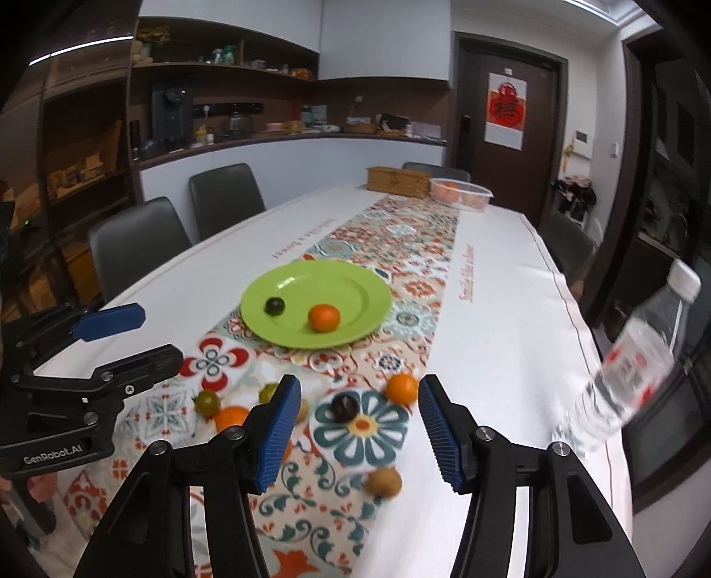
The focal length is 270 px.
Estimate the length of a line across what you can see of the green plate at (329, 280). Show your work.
True size ≈ 21.9 cm
Edges: (238, 309), (393, 299)
Size in pixels = √((393 - 238)² + (309 - 299)²) = 155 px
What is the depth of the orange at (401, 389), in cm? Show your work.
True size ≈ 3.2 cm
Edges: (397, 404), (406, 374)
Size in pixels = √((406 - 397)² + (404 - 374)²) = 31 px
Depth = focal length × true size / size in pixels = 270 × 3.2 / 31 = 27.9 cm
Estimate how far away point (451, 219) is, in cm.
81.4
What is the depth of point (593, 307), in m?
1.45
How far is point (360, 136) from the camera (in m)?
1.80
